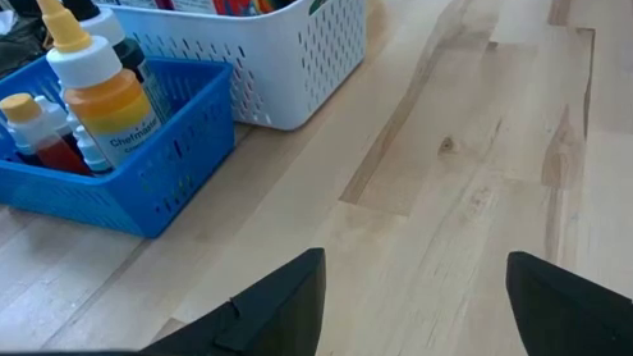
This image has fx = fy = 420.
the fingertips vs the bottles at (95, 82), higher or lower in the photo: Lower
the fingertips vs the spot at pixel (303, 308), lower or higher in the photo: Higher
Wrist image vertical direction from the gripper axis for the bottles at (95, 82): Up
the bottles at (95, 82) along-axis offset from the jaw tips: 10.7 cm
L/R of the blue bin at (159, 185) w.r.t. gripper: Left
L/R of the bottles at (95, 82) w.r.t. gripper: Left
